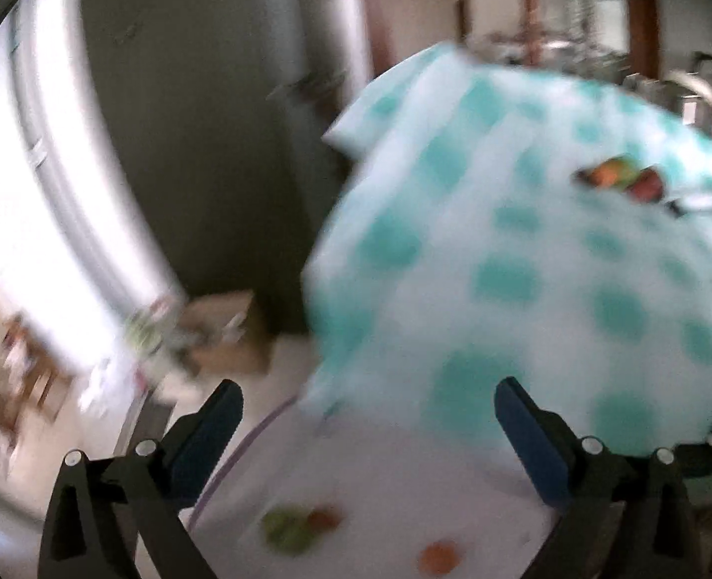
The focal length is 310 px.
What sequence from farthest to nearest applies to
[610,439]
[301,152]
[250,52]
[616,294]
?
[301,152]
[250,52]
[616,294]
[610,439]

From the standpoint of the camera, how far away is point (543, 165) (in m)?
0.376

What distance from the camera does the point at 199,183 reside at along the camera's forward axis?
2.389 feet

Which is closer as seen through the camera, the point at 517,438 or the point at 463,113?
the point at 517,438

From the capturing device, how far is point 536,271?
0.264 meters

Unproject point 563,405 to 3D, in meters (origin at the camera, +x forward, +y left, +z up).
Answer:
(0.168, -0.145, -0.081)

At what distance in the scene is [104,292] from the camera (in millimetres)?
927

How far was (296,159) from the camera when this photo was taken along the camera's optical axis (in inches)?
26.96

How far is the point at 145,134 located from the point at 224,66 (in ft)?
1.019

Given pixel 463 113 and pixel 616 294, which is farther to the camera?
pixel 463 113

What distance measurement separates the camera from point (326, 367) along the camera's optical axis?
23.8 centimetres

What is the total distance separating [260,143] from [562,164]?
0.642 meters

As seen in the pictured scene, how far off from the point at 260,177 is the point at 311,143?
0.153m

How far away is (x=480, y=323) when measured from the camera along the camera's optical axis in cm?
23.2

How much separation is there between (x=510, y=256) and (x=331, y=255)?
0.594ft

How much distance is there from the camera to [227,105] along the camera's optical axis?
58.2 centimetres

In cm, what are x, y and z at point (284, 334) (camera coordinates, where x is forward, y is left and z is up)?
(115.5, 27.8, -17.2)
